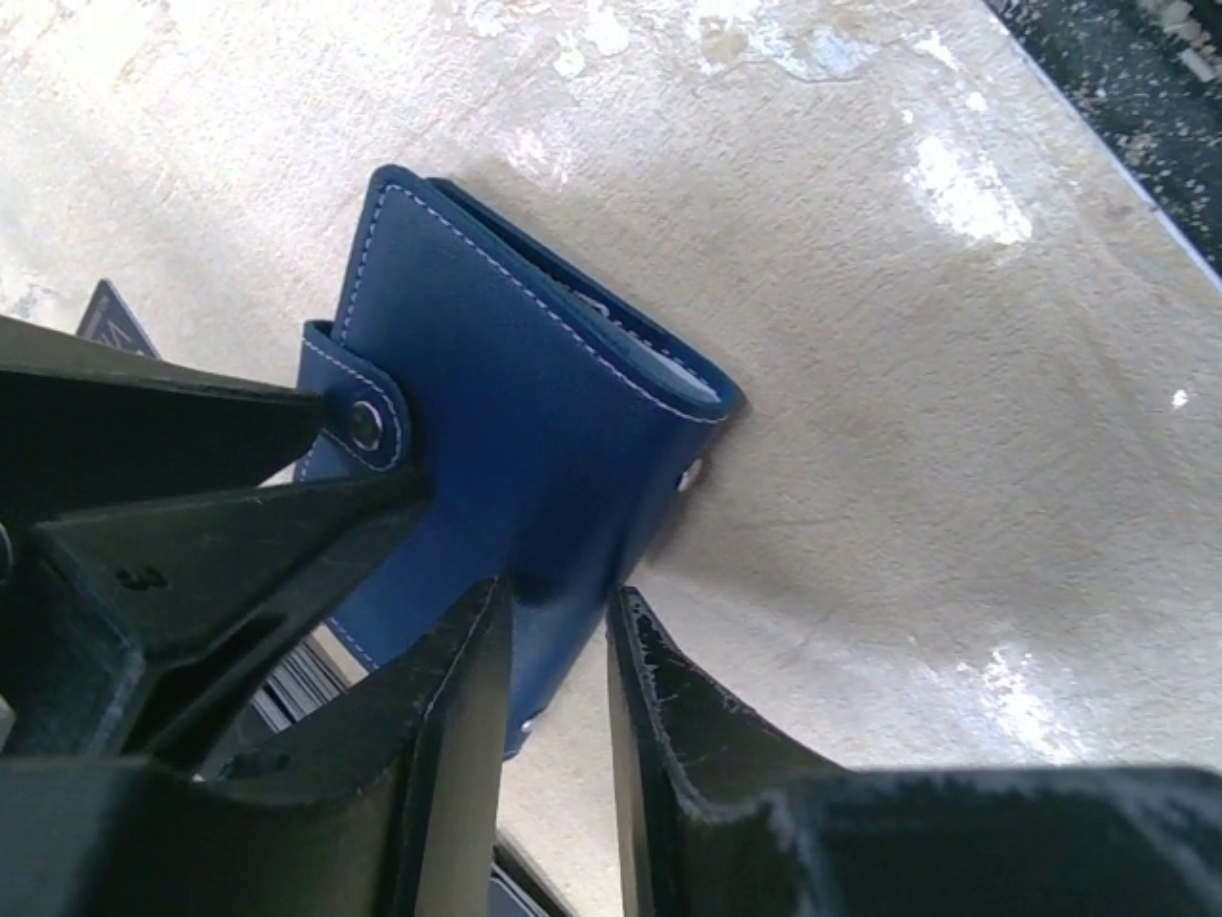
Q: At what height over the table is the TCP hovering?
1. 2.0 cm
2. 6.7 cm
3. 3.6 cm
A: 1. 2.0 cm
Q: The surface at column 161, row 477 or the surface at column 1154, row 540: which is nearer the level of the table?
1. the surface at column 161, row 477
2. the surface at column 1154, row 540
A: 2. the surface at column 1154, row 540
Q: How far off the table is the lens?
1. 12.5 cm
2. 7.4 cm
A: 1. 12.5 cm
